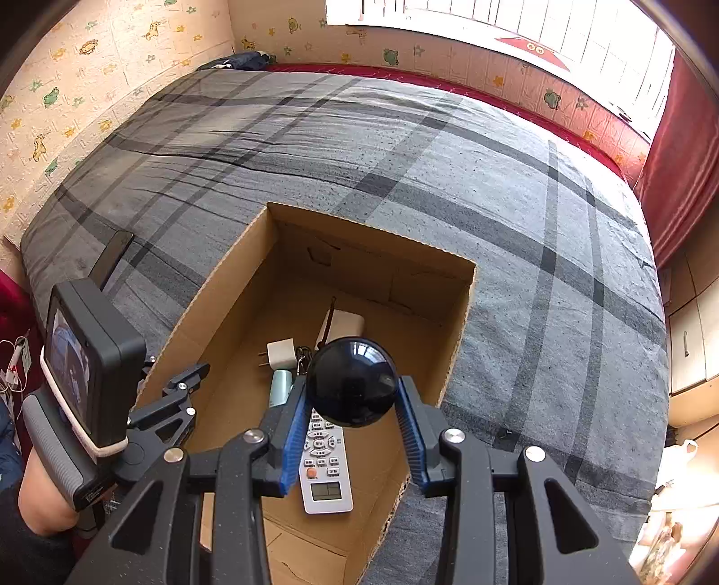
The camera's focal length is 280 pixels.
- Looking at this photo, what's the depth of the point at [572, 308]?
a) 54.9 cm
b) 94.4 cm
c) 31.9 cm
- c)
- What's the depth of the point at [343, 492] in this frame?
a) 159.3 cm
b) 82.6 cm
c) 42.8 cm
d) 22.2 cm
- d)
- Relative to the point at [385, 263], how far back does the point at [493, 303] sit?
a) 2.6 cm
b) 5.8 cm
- b)
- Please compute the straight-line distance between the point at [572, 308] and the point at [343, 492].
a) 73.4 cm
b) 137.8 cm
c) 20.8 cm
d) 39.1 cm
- d)
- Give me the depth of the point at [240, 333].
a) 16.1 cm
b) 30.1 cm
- b)
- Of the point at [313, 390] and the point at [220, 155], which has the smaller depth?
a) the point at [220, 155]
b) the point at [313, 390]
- b)
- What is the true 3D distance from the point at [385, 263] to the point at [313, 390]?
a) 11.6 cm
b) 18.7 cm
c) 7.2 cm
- b)
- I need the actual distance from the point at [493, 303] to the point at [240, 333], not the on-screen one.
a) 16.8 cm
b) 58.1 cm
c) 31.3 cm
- c)
